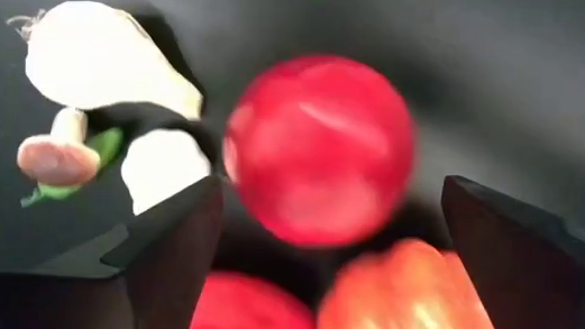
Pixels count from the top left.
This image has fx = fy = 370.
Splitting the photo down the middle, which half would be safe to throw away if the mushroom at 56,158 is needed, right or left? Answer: right
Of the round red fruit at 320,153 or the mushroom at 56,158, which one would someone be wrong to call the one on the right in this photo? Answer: the mushroom
